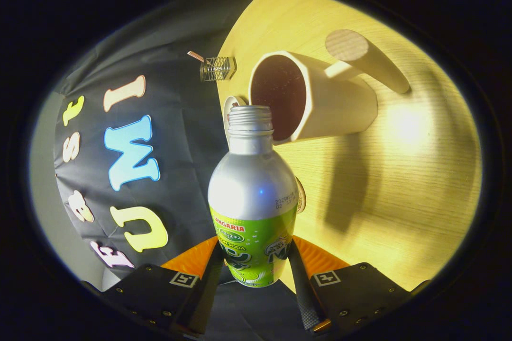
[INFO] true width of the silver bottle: 56 millimeters.
